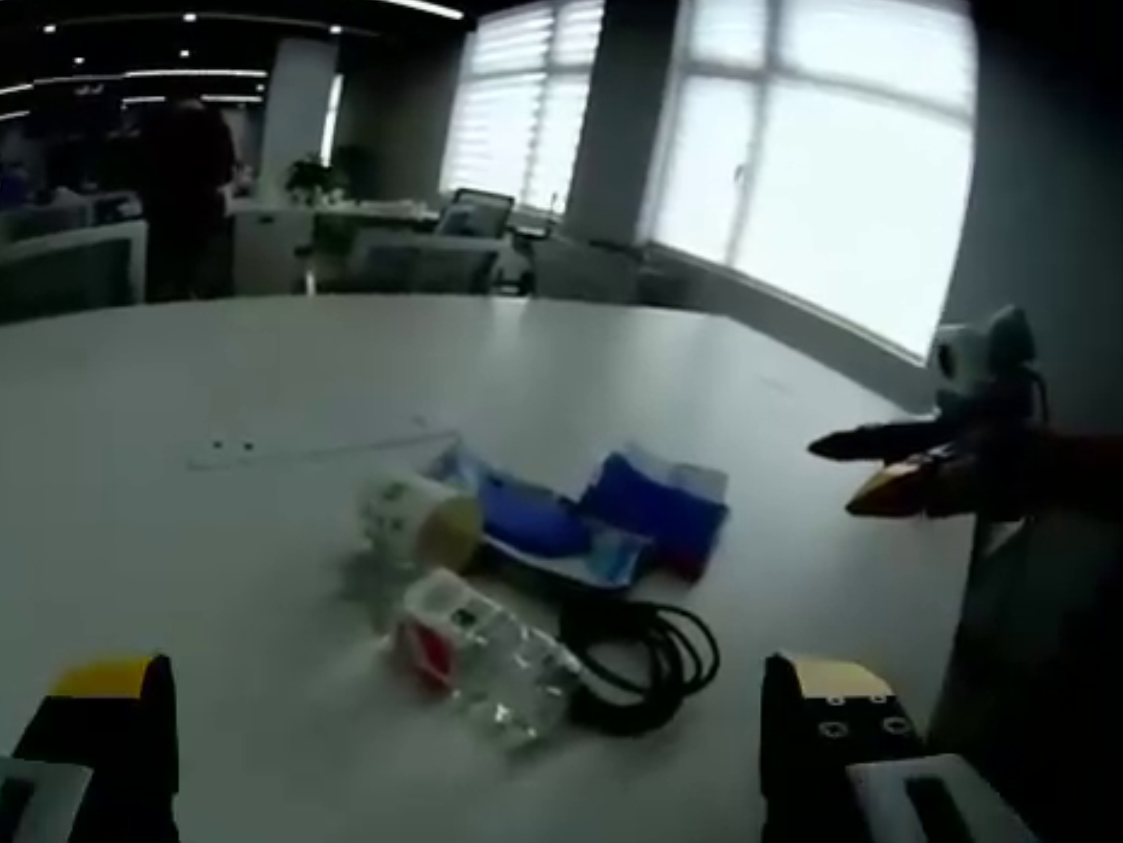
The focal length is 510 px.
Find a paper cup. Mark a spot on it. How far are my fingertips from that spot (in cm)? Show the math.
Where the fingertips would meet: pixel (488, 614), depth ~ 12.4 cm
Paper cup: pixel (416, 520), depth ~ 35.6 cm
Ahead = object depth - fingertip depth = 35.6 - 12.4 = 23.2 cm
Right of the fingertips ~ -5.5 cm
Down from the fingertips ~ 2.3 cm
Total distance = sqrt(ahead**2 + right**2 + down**2) = sqrt(23.2**2 + (-5.5)**2 + 2.3**2) = 24.0 cm
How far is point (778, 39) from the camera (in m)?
1.76
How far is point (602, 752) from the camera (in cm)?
25.0
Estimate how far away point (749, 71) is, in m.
1.97
